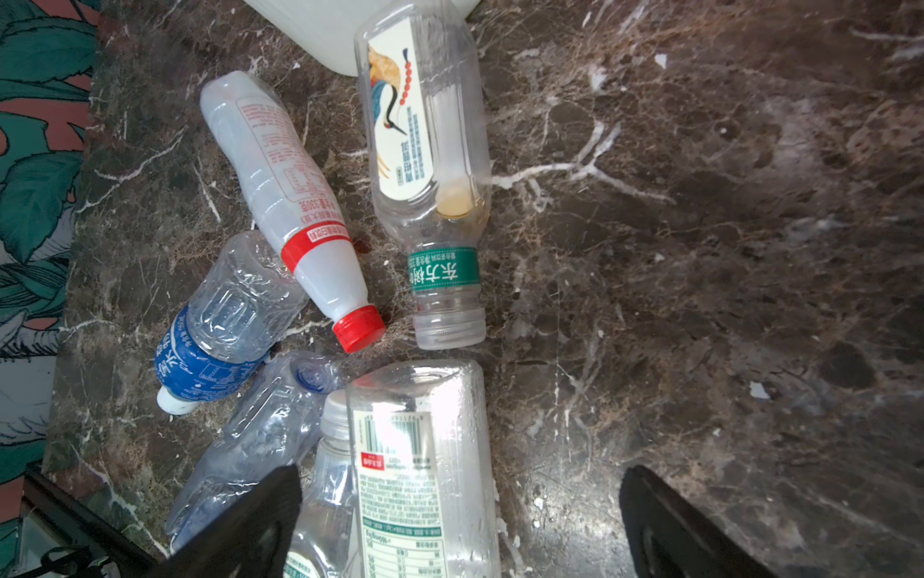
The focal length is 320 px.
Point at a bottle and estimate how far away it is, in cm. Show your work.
Pixel: (290, 197)
Opposite edges: (220, 77), (371, 342)
Size in the image = √((371 − 220)² + (342 − 77)²) = 305 px
True size ≈ 20.5 cm
Depth = focal length × true size ÷ size in the image = 320 × 20.5 ÷ 305 = 21.5 cm
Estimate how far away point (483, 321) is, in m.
0.177
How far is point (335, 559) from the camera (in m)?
0.166
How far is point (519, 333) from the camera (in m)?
0.188
